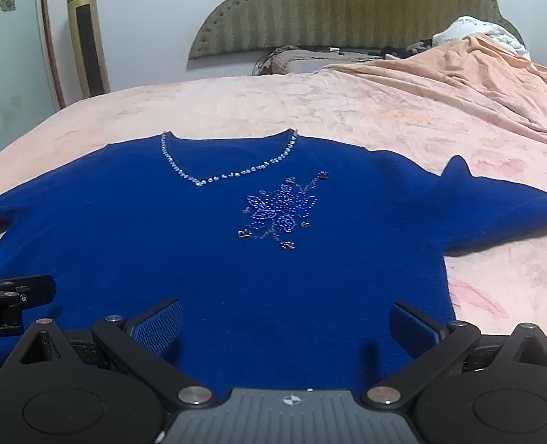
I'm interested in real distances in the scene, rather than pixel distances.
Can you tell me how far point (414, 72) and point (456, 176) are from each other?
47.7 cm

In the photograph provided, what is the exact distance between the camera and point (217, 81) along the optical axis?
0.69 meters

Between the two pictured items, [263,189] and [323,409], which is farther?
[263,189]

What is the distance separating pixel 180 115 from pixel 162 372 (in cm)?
50.4

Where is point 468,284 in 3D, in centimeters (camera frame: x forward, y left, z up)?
(18.6, -13.2, -4.2)

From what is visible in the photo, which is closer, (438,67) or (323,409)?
(323,409)

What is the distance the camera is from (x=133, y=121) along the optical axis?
0.51m

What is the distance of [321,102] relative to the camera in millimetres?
506

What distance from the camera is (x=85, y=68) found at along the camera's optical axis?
105.0cm

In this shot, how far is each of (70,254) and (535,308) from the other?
354 millimetres

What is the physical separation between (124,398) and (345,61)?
4.093 feet

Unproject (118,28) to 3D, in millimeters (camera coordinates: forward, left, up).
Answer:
(1181, 735, 902)

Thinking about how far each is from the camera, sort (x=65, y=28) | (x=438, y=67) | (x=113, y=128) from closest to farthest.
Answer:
(x=113, y=128) → (x=438, y=67) → (x=65, y=28)

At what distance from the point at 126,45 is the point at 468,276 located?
1.60m

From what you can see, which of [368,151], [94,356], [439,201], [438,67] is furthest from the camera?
[438,67]

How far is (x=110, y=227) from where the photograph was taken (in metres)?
0.26

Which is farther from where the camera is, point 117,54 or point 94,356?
point 117,54

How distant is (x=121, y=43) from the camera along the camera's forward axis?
4.025ft

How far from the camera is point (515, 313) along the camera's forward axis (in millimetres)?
160

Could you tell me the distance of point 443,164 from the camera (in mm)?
320

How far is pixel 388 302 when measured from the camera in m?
0.18

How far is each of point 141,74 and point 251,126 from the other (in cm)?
122.9

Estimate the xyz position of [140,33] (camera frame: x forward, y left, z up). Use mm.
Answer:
(1218, 627, 876)
